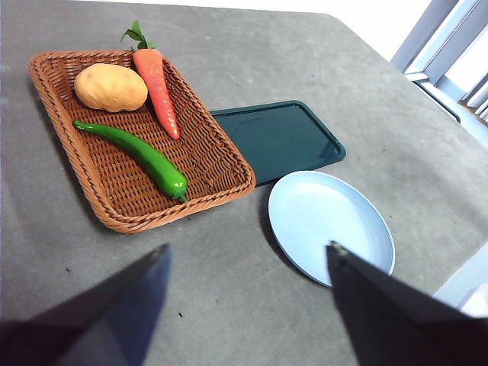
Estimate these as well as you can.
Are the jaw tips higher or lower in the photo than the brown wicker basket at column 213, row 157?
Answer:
lower
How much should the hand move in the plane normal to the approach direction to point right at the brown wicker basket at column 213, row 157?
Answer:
left 4.8 centimeters / down 5.8 centimeters
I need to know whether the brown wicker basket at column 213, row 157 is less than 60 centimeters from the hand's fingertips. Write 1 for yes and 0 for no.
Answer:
1
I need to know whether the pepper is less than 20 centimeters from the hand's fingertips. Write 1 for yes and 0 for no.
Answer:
0
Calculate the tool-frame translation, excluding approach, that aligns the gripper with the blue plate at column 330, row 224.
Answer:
right 12.2 centimeters / down 16.9 centimeters
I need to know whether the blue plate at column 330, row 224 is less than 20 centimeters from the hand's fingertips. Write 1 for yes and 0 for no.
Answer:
0
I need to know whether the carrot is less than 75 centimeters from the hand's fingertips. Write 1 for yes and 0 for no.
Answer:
1
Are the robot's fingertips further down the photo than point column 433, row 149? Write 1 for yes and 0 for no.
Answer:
1
